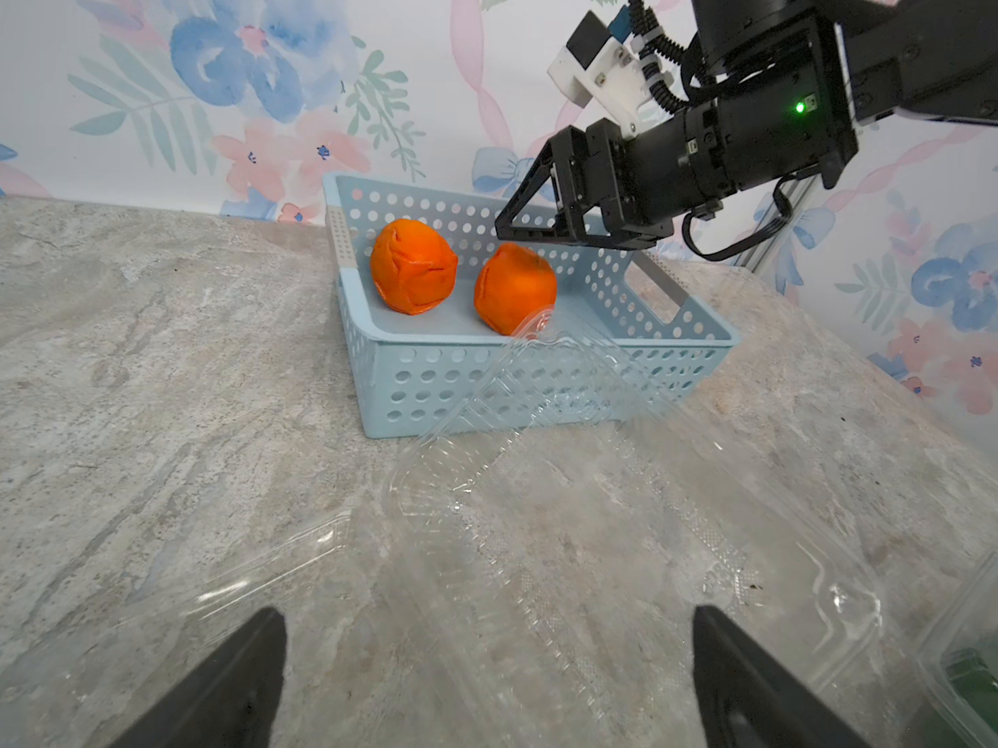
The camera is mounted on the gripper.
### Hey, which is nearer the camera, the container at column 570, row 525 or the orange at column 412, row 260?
container

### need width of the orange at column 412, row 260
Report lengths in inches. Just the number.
2.7

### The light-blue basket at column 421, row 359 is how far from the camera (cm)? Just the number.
25.6

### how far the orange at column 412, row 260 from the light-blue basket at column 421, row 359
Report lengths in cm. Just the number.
13.4

